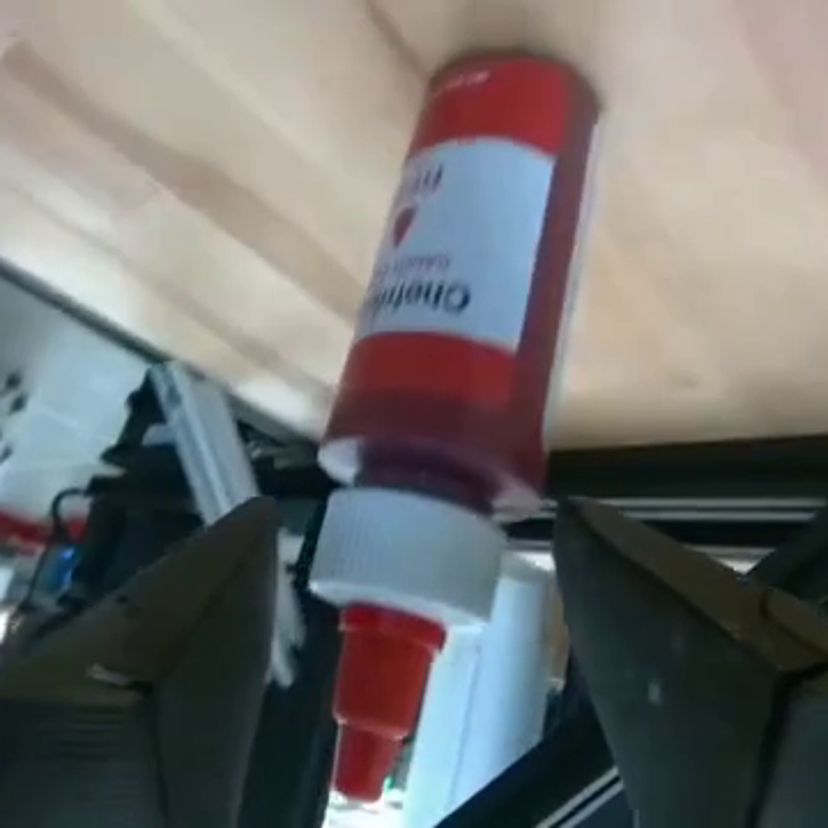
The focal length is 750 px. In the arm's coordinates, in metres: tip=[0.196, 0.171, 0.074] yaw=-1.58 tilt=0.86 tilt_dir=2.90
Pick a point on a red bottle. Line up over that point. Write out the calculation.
Red bottle: pixel (451, 346)
Going straight down, the gripper lands at: (435, 542)
Error right in the picture: about -0.004 m
Error up in the picture: about 0.014 m
Picture right, in the arm's axes = (cos(yaw), sin(yaw)) = (cos(-1.58), sin(-1.58)) = (-0.009, -1.000)
Picture up, in the arm's axes = (-sin(yaw), cos(yaw)) = (1.000, -0.009)
Move = error right * picture right + error up * picture up = -0.004 * (-0.009, -1.000) + 0.014 * (1.000, -0.009) = (0.014, 0.004) m
Target = tip + move = (0.196, 0.171) + (0.014, 0.004) = (0.210, 0.175) m
Distance to move = sqrt(0.014^2 + 0.004^2) = 0.015 m
Lined up before the move (within 0.02 m)? 0.015 < 0.02, so yes
